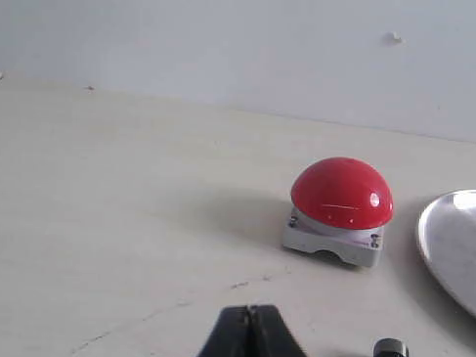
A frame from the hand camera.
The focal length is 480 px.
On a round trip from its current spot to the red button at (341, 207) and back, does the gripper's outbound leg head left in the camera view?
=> no
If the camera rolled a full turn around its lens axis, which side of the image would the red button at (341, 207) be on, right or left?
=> right
